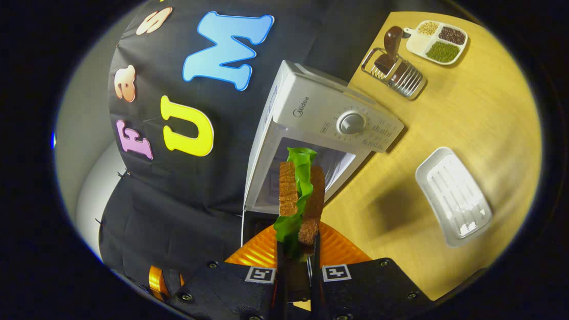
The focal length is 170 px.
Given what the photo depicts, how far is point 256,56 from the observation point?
44.7cm

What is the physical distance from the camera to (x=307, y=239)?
0.331 ft

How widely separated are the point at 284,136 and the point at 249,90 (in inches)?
15.16

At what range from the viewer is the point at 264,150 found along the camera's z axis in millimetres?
272

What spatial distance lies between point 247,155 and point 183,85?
17.32 inches

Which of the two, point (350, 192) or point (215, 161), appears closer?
point (350, 192)

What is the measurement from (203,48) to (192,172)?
2.254ft

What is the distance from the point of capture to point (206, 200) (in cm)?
88.6

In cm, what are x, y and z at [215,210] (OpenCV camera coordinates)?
(-42.3, 35.3, 89.8)

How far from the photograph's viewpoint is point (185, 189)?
851mm

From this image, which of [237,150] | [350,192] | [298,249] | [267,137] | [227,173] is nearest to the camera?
[298,249]

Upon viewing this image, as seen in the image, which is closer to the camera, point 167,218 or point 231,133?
point 231,133

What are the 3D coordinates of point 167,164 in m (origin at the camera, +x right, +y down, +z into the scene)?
(-0.660, 0.034, 0.753)

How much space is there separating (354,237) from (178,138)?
0.79 metres

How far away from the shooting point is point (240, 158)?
714 mm

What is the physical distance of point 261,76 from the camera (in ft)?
1.62

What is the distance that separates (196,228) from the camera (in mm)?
875
